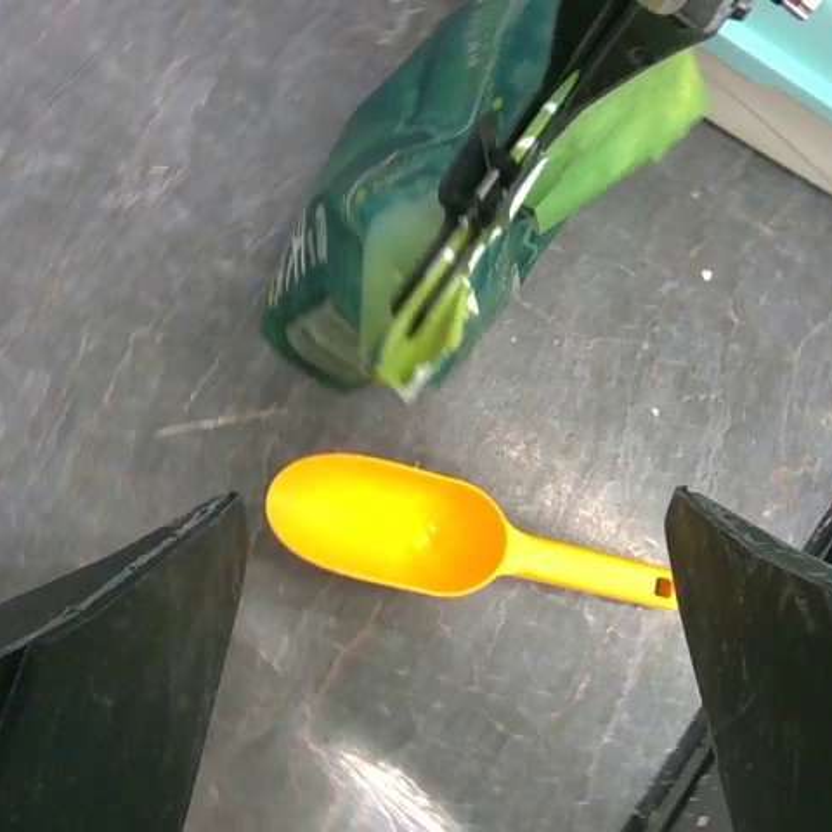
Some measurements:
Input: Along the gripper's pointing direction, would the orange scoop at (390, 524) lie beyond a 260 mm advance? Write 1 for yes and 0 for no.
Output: 0
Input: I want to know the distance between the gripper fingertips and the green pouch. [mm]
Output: Around 191 mm to the green pouch.
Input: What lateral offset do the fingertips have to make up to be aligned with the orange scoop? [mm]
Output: About 37 mm to the left.
